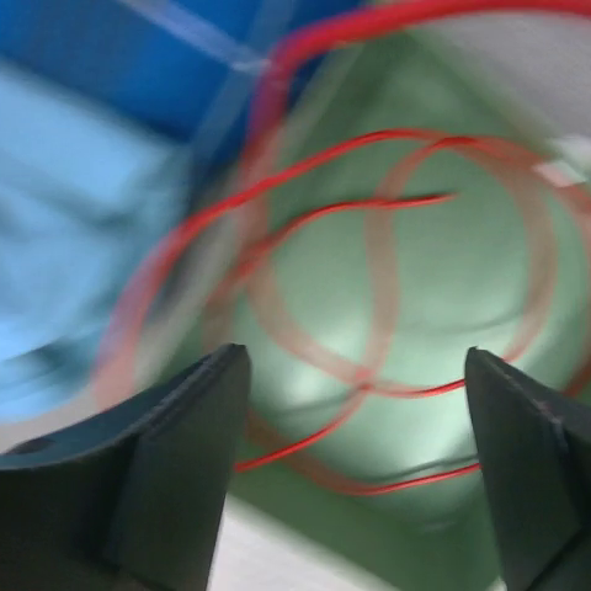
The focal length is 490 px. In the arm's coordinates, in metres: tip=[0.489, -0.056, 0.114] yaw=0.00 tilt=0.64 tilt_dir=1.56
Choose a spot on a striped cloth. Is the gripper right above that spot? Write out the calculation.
Striped cloth: at (175, 64)
Spot straight below the gripper: (355, 290)
Offset right in the image: about -0.061 m
Offset up in the image: about 0.091 m
Image right, in the arm's axes = (cos(yaw), sin(yaw)) = (cos(0.00), sin(0.00)) = (1.000, 0.000)
Image up, in the arm's axes = (-sin(yaw), cos(yaw)) = (0.000, 1.000)
Move = offset right * image right + offset up * image up = -0.061 * (1.000, 0.000) + 0.091 * (0.000, 1.000) = (-0.061, 0.091) m
New position = tip + move = (0.489, -0.056) + (-0.061, 0.091) = (0.428, 0.035) m
Distance to move = sqrt((-0.061)^2 + 0.091^2) = 0.110 m
Lined up (within 0.02 m)? 0.110 >= 0.02, so no
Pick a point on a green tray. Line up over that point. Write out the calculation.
Green tray: at (421, 538)
Spot straight below the gripper: (355, 290)
Offset right in the image: about 0.037 m
Offset up in the image: about -0.142 m
Image right, in the arm's axes = (cos(yaw), sin(yaw)) = (cos(0.00), sin(0.00)) = (1.000, 0.000)
Image up, in the arm's axes = (-sin(yaw), cos(yaw)) = (0.000, 1.000)
Move = offset right * image right + offset up * image up = 0.037 * (1.000, 0.000) + (-0.142) * (0.000, 1.000) = (0.037, -0.142) m
New position = tip + move = (0.489, -0.056) + (0.037, -0.142) = (0.526, -0.198) m
Distance to move = sqrt(0.037^2 + (-0.142)^2) = 0.147 m
Lined up before moving (within 0.02 m)? 0.147 >= 0.02, so no
